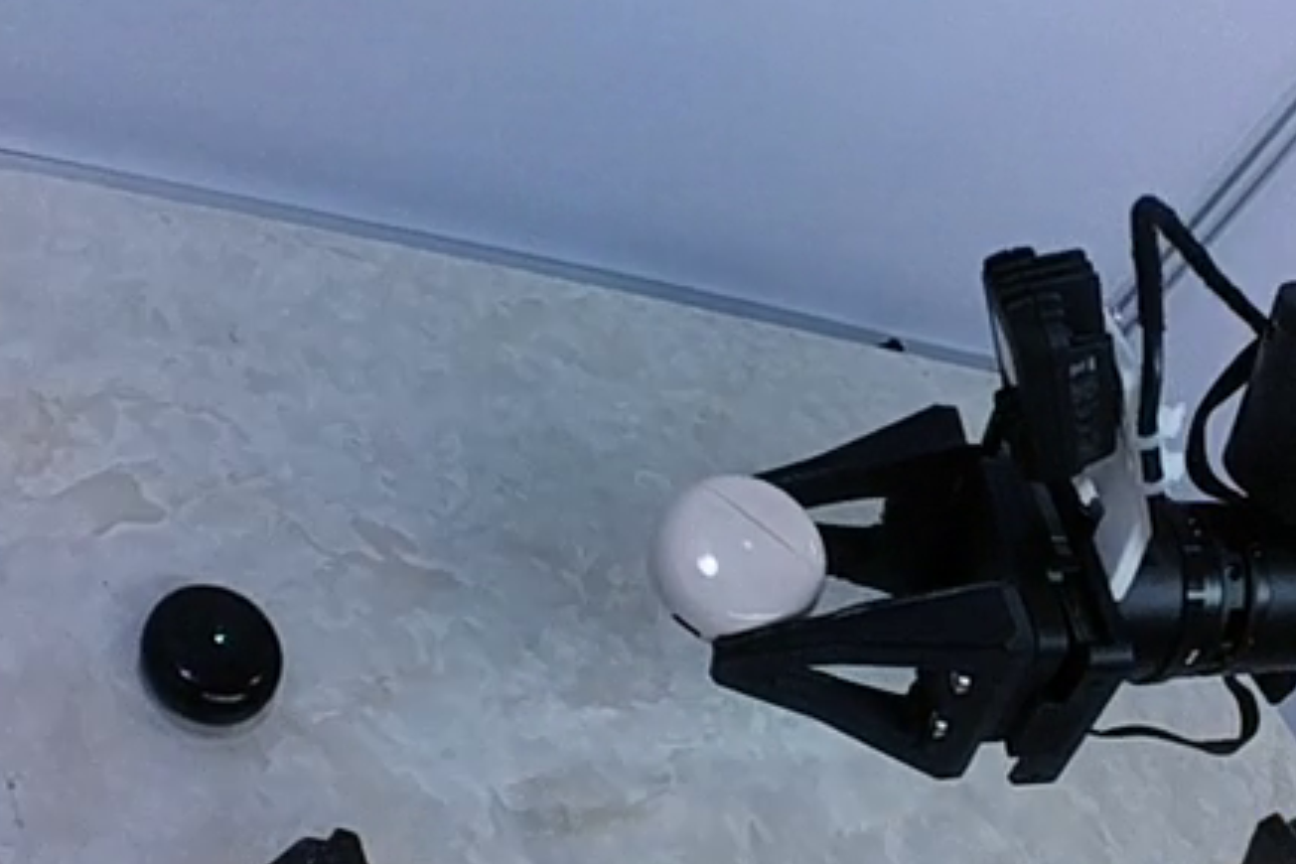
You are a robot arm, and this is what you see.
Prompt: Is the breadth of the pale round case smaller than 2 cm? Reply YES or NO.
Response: NO

